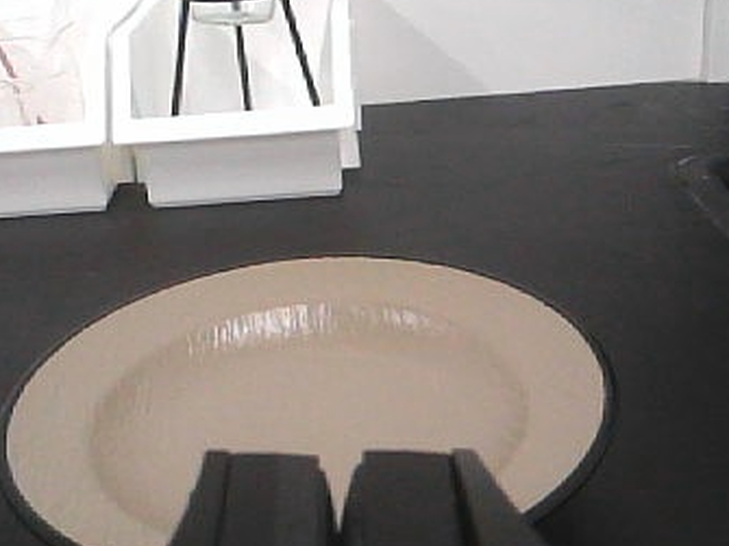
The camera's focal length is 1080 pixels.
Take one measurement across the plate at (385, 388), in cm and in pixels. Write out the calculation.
Physical size: about 22.0 cm
Edges: (5, 453), (595, 353)
Size in the image = sqrt((595 - 5)^2 + (453 - 353)^2) = 598 px
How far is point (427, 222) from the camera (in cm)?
66.8
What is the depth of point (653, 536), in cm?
39.2
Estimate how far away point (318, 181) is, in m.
0.71
